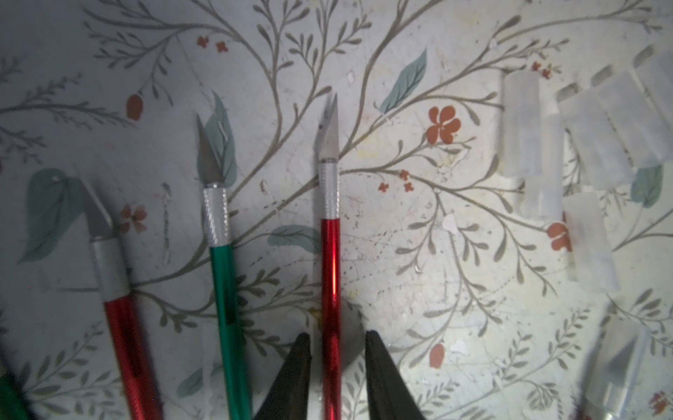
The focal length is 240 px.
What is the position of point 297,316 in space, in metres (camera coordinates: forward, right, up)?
(0.096, -0.016, -0.041)

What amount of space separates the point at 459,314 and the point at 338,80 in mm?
107

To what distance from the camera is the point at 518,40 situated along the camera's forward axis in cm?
10.0

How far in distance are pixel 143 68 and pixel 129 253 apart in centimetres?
6.3

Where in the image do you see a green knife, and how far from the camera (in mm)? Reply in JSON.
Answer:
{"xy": [223, 277], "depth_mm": 86}

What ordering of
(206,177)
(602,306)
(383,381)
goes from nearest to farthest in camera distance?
(383,381) < (206,177) < (602,306)

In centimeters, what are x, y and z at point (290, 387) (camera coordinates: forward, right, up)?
(6.7, -1.3, -4.7)

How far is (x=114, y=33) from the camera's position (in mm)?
82

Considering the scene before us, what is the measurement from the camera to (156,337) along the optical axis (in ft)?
0.296

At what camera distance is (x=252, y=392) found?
0.096 m

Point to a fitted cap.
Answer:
[616, 366]

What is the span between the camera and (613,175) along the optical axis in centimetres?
10.8

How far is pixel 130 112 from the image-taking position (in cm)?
8.4

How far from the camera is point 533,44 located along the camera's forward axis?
10.0 centimetres

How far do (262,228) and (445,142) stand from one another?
8.2 cm

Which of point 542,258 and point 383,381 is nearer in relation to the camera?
point 383,381

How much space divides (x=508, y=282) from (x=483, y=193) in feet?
0.133

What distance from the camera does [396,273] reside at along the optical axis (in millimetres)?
100

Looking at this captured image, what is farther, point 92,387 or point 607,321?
point 607,321

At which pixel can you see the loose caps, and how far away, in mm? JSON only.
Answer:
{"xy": [521, 123], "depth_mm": 99}

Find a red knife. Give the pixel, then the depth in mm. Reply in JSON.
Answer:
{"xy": [332, 277], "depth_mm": 92}
